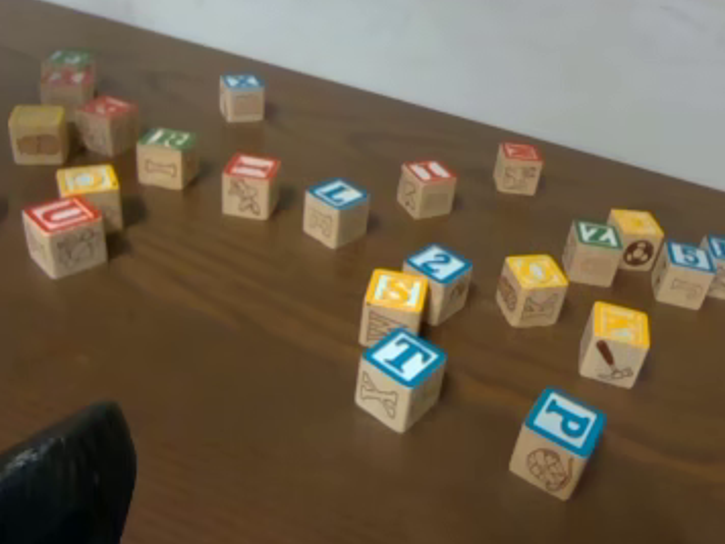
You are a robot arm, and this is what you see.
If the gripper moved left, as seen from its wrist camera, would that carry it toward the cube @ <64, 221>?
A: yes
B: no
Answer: A: yes
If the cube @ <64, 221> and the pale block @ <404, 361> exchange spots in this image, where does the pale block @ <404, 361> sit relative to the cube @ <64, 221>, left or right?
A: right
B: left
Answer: B: left
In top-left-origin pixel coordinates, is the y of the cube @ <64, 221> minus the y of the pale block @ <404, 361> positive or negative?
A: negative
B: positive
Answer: A: negative
